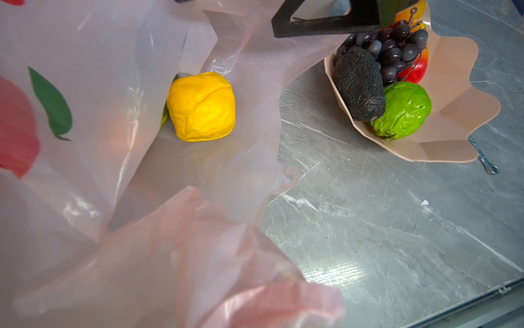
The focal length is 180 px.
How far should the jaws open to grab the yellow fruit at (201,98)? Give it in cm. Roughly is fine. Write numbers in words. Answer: seven centimetres
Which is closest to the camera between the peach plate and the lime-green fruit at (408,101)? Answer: the lime-green fruit
